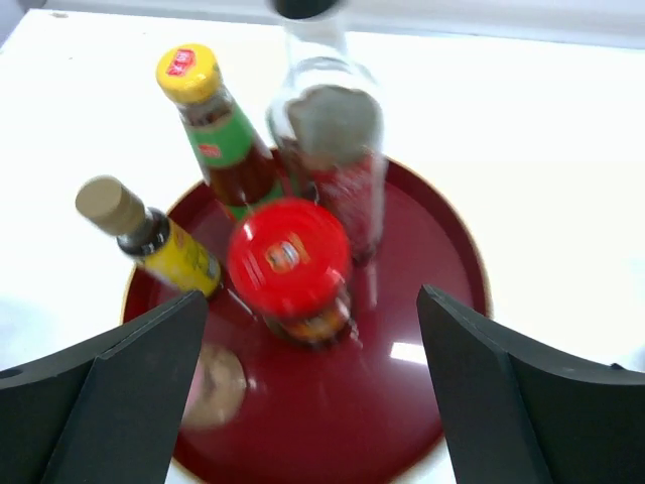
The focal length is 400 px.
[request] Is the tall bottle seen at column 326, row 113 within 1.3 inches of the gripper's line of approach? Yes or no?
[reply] yes
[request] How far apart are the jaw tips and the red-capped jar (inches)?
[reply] 2.4 inches
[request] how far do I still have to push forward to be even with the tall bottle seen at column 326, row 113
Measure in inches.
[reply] 4.1 inches
